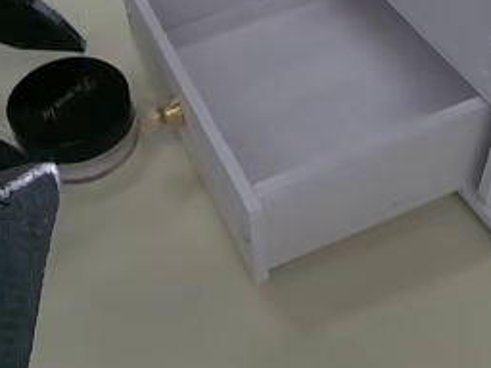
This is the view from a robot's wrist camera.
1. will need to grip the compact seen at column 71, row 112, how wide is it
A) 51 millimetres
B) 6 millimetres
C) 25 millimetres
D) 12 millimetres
A
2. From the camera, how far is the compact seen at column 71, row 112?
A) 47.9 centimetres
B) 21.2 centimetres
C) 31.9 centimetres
C
